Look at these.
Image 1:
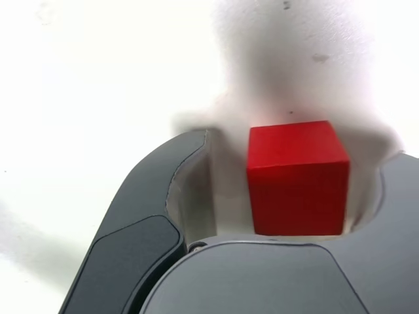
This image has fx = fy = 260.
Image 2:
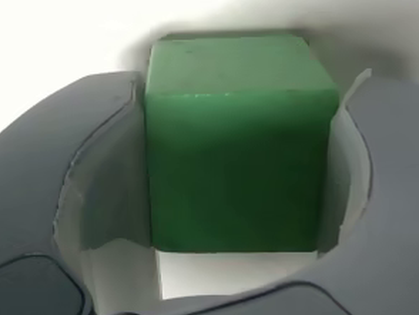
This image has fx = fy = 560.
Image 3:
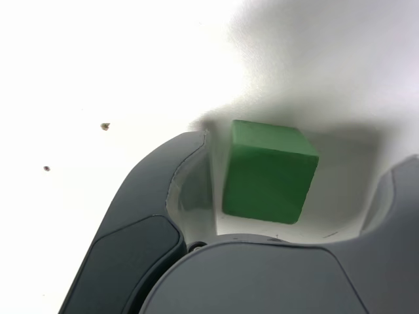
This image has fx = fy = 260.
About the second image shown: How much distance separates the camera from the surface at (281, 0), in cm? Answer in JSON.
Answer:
{"estimate_cm": 15.4}
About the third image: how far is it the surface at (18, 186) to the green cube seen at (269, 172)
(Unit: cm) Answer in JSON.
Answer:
{"estimate_cm": 18.2}
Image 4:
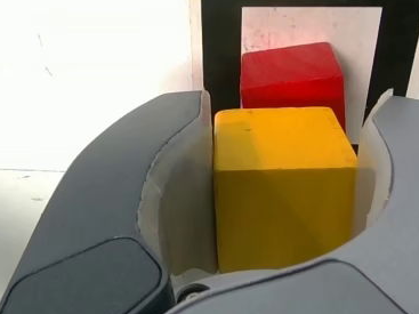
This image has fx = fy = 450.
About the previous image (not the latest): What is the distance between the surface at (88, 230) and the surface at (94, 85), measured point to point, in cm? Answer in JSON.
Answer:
{"estimate_cm": 11.4}
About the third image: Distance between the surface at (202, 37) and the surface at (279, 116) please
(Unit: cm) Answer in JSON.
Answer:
{"estimate_cm": 6.2}
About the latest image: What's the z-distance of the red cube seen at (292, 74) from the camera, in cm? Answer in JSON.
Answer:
{"estimate_cm": 17.7}
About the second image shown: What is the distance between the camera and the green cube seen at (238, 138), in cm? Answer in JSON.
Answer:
{"estimate_cm": 11.2}
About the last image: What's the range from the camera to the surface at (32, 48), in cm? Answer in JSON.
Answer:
{"estimate_cm": 21.3}
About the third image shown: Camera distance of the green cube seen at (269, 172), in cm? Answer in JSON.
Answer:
{"estimate_cm": 12.2}
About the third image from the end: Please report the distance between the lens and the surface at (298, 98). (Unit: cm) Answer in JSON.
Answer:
{"estimate_cm": 10.9}
